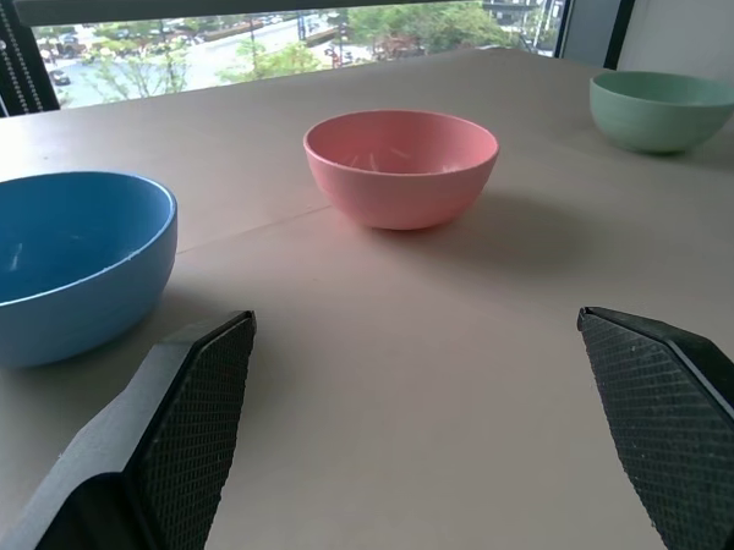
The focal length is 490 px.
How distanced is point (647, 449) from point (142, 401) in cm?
7.8

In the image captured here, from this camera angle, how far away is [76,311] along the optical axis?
20.1 centimetres

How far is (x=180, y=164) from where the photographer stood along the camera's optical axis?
0.45m

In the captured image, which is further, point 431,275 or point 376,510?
point 431,275

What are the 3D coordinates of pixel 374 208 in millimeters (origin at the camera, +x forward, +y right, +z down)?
(312, 5, -42)

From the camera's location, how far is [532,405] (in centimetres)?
21.2

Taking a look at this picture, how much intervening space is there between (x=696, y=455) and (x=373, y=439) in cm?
15.0

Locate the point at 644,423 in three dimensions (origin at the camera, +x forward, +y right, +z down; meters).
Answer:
(0.078, 0.046, 0.025)

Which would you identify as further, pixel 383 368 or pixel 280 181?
pixel 280 181

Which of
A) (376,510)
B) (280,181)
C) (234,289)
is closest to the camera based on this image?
(376,510)

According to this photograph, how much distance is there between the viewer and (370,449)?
19.8cm

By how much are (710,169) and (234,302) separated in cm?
43.4

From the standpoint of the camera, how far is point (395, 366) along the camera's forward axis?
236 mm

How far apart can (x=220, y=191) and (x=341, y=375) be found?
234 mm

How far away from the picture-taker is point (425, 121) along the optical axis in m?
0.38

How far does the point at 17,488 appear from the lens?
0.19 m

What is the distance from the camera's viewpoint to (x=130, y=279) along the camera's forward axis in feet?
0.71

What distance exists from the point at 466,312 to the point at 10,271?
260 millimetres

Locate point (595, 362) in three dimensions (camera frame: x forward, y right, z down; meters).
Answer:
(0.098, 0.047, 0.018)

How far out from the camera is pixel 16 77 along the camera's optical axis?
70.1 cm

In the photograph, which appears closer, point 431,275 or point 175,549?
point 175,549

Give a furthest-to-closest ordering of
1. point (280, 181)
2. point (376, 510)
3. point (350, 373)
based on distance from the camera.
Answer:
1. point (280, 181)
2. point (350, 373)
3. point (376, 510)

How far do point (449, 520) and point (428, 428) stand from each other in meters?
0.04
